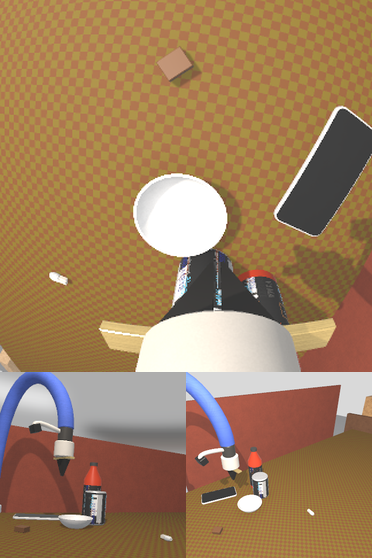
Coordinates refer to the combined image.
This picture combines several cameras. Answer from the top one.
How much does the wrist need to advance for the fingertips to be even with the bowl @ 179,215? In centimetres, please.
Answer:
Ignoring sideways offset, the bowl @ 179,215 is ahead of the fingertips along the approach axis by 14.8 cm.
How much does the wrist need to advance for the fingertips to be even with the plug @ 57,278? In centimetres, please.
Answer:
Ignoring sideways offset, the plug @ 57,278 is ahead of the fingertips along the approach axis by 13.9 cm.
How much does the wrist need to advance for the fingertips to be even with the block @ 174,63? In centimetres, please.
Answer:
Ignoring sideways offset, the block @ 174,63 is ahead of the fingertips along the approach axis by 13.9 cm.
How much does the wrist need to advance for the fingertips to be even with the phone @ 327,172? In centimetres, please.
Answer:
Ignoring sideways offset, the phone @ 327,172 is ahead of the fingertips along the approach axis by 14.5 cm.
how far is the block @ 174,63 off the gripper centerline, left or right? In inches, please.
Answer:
Seen from the wrist camera, the block @ 174,63 is offset from the fingertips by 1.7 in left.
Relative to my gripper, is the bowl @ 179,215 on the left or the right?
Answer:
Relative to the end effector, the bowl @ 179,215 falls on the left.
